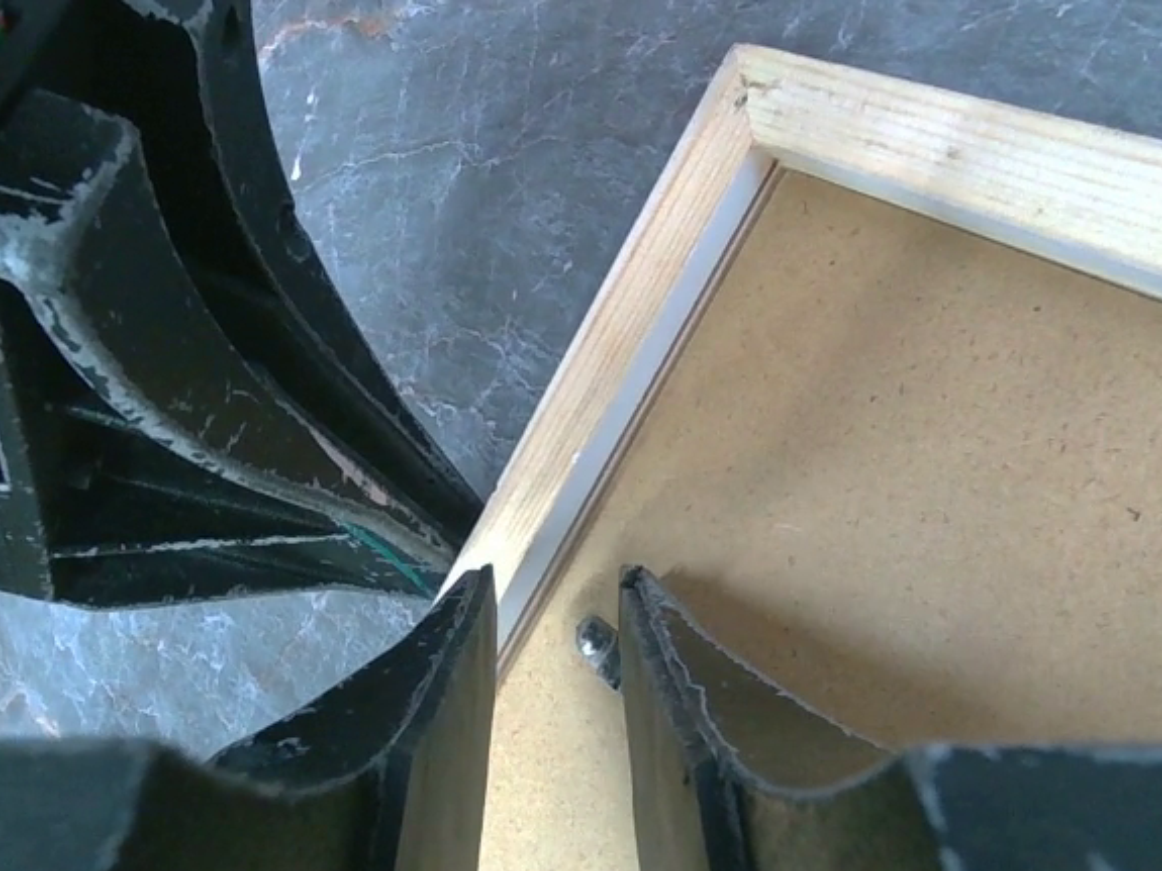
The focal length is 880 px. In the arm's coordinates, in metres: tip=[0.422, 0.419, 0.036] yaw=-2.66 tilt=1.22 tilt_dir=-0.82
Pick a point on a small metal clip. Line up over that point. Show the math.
Small metal clip: at (595, 643)
Where the gripper would land: (602, 594)
Gap right in the image: about -0.002 m
Gap up in the image: about -0.008 m
Image right, in the arm's axes = (cos(yaw), sin(yaw)) = (cos(-2.66), sin(-2.66)) = (-0.886, -0.463)
Image up, in the arm's axes = (-sin(yaw), cos(yaw)) = (0.463, -0.886)
Move = gap right * image right + gap up * image up = -0.002 * (-0.886, -0.463) + (-0.008) * (0.463, -0.886) = (-0.002, 0.008) m
New position = tip + move = (0.422, 0.419) + (-0.002, 0.008) = (0.420, 0.427) m
Distance to move = sqrt((-0.002)^2 + 0.008^2) = 0.008 m
Lined up before moving (within 0.02 m)? 0.008 < 0.02, so yes
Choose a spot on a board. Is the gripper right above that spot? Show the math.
Board: at (966, 465)
Where the gripper would land: (602, 594)
Gap right in the image: about 0.065 m
Gap up in the image: about 0.014 m
Image right, in the arm's axes = (cos(yaw), sin(yaw)) = (cos(-2.66), sin(-2.66)) = (-0.886, -0.463)
Image up, in the arm's axes = (-sin(yaw), cos(yaw)) = (0.463, -0.886)
Move = gap right * image right + gap up * image up = 0.065 * (-0.886, -0.463) + 0.014 * (0.463, -0.886) = (-0.051, -0.042) m
New position = tip + move = (0.422, 0.419) + (-0.051, -0.042) = (0.371, 0.377) m
Distance to move = sqrt((-0.051)^2 + (-0.042)^2) = 0.066 m
Lined up (within 0.02 m)? 0.066 >= 0.02, so no
